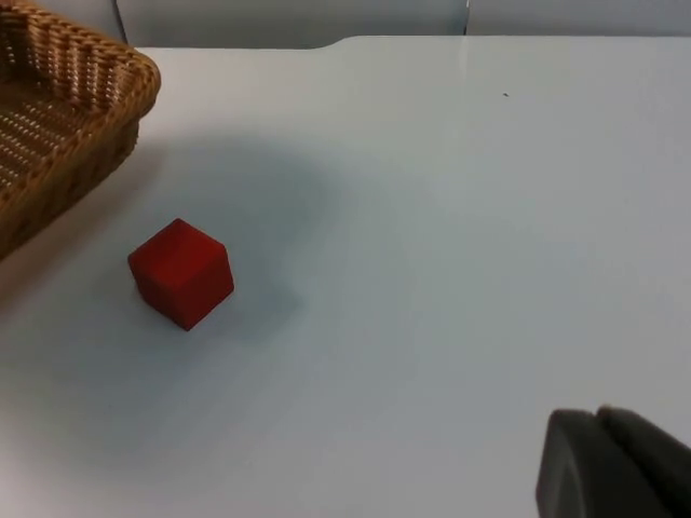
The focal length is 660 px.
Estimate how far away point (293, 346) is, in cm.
46.9
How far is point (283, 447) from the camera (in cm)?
41.7
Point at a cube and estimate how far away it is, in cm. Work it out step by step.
Location: (180, 267)
Endpoints: (152, 237), (214, 306)
Span in the image = sqrt((214 - 152)^2 + (306 - 237)^2) = 93 px
Physical span: about 6.7 cm
Depth = focal length * physical span / span in the image = 660 * 6.7 / 93 = 47.5 cm
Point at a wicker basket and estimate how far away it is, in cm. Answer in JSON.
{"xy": [78, 91], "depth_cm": 57.5}
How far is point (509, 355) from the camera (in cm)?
45.9
